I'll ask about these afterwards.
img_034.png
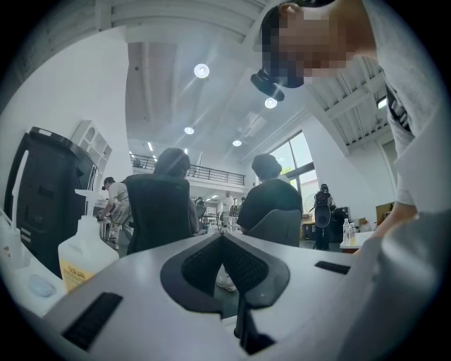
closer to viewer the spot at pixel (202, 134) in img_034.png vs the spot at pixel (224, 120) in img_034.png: The spot at pixel (224, 120) in img_034.png.
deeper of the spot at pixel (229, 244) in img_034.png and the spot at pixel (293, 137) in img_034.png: The spot at pixel (293, 137) in img_034.png.
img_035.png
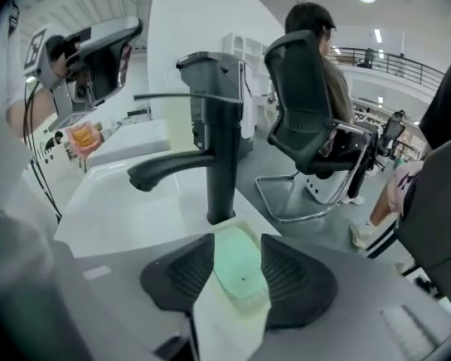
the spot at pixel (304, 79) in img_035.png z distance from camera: 35 cm.
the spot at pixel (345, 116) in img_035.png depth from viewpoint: 34 cm.
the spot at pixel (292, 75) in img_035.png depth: 40 cm.
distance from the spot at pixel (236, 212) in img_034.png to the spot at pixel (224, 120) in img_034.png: 449 cm.
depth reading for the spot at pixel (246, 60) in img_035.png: 166 cm.
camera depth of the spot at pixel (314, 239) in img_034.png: 240 cm.
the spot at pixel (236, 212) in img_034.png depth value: 353 cm.
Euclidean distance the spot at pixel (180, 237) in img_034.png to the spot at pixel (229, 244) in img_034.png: 64 cm.
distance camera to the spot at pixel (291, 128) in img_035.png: 62 cm.
